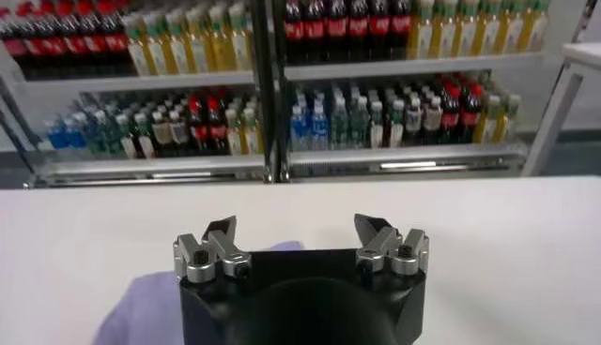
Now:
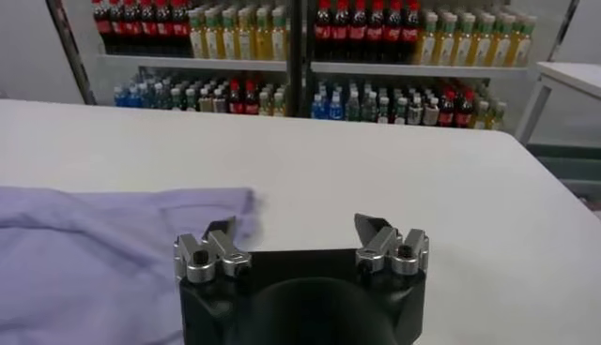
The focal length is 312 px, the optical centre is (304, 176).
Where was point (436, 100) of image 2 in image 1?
[438, 100]
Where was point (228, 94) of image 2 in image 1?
[188, 116]
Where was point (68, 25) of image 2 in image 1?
out of view
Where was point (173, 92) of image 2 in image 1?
[119, 120]
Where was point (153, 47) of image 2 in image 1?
[84, 67]
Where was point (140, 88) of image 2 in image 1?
[77, 119]
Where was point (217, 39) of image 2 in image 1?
[164, 51]
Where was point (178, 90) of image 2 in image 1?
[126, 117]
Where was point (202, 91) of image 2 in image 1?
[155, 116]
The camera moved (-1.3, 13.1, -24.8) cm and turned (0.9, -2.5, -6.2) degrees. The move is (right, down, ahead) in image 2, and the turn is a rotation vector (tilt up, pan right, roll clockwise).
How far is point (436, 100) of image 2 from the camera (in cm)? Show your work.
Same point in image 1: (438, 100)
Lens distortion: small
Without the rotation = (438, 100) rotated by (-0.9, 2.5, 6.2) degrees = (461, 120)
Parallax in x = 461 - 436 = 25 px
Pixels from centre = 461 - 304 = 157 px
Depth = (focal length × move right - pixels from centre × move ahead) / parallax = (312 × (-1.3) - 157 × (-24.8)) / 25 = (-405.6 - (-3893.6)) / 25 = 3488 / 25 = 139.5 cm
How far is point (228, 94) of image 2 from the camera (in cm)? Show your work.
Same point in image 1: (188, 116)
Lens distortion: small
Without the rotation = (188, 116) rotated by (-0.9, 2.5, 6.2) degrees = (210, 111)
Parallax in x = 210 - 228 = -18 px
Pixels from centre = 210 - 304 = -94 px
Depth = (focal length × move right - pixels from centre × move ahead) / parallax = (312 × (-1.3) - (-94) × (-24.8)) / (-18) = (-405.6 - 2331.2) / (-18) = -2736.8 / (-18) = 152.0 cm
